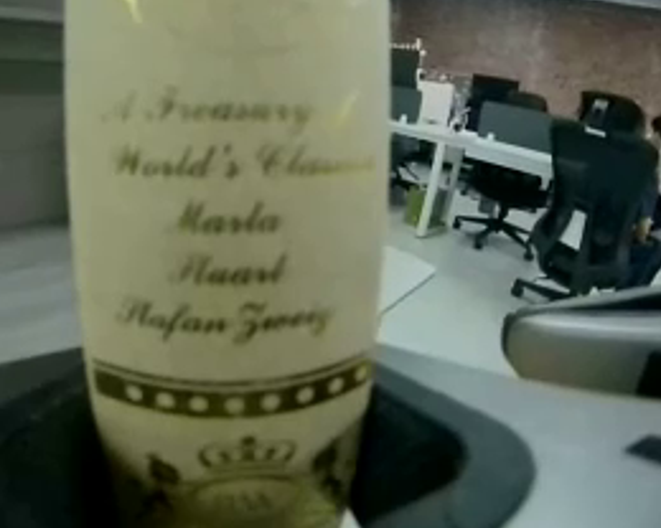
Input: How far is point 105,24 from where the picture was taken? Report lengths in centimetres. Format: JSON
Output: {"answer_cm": 4.4}
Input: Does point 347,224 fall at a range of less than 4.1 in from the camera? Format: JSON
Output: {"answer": true}
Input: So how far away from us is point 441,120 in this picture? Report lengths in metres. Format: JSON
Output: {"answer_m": 2.503}
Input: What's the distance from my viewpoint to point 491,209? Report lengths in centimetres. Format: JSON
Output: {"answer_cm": 340.1}
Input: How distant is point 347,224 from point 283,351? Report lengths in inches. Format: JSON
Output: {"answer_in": 1.0}
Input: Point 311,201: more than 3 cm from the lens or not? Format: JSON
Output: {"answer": true}
